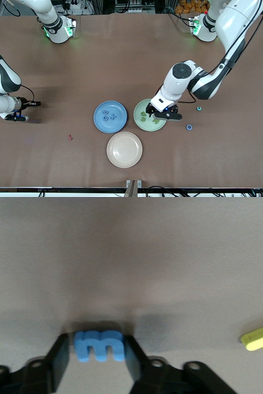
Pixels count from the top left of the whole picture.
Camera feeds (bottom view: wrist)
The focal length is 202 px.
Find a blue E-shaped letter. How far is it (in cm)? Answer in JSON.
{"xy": [99, 346], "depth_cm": 13.6}
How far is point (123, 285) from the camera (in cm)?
12.4
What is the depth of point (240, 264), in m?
0.115
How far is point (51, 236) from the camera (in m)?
0.112
